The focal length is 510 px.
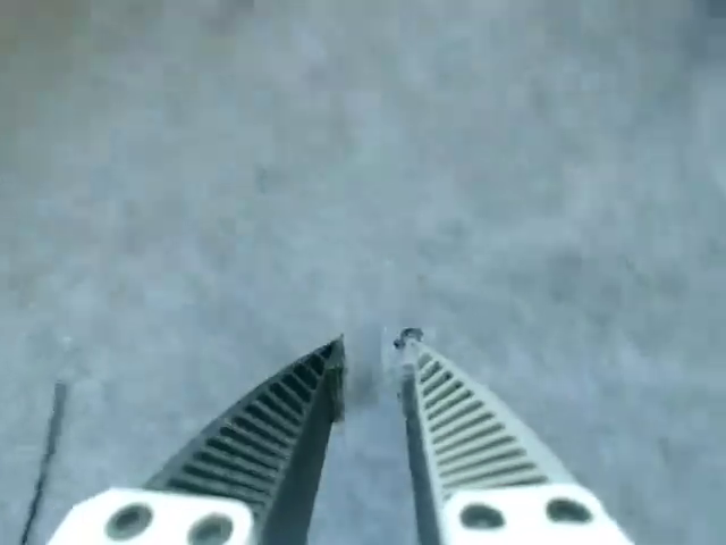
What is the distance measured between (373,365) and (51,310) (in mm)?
164

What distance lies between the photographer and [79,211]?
24.1cm

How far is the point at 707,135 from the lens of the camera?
13.2 cm

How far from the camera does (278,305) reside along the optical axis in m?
0.178

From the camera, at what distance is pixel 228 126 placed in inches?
8.32

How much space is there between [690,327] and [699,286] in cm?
1.0

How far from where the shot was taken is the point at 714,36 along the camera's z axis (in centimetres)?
13.8

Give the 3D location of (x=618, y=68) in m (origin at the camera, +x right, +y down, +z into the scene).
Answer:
(0.073, -0.058, 0.147)

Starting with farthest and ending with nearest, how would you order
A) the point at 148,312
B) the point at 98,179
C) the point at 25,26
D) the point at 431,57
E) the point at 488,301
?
the point at 25,26 → the point at 98,179 → the point at 148,312 → the point at 431,57 → the point at 488,301

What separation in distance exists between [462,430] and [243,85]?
0.174 metres

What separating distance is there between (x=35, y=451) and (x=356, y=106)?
7.65 inches

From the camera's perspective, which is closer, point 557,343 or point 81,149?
point 557,343

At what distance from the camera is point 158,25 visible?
252mm

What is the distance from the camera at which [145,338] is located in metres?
0.202

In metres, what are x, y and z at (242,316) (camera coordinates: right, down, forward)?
(-0.043, 0.016, 0.184)

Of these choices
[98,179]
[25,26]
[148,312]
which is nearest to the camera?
[148,312]

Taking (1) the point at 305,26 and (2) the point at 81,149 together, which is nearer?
(1) the point at 305,26

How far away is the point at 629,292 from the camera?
13.1 cm

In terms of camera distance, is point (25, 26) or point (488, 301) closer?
point (488, 301)

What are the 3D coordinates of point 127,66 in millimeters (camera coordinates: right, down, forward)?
(-117, -102, 254)

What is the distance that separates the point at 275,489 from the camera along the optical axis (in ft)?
0.280

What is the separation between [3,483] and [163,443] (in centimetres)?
9.5

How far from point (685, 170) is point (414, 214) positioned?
0.243 feet
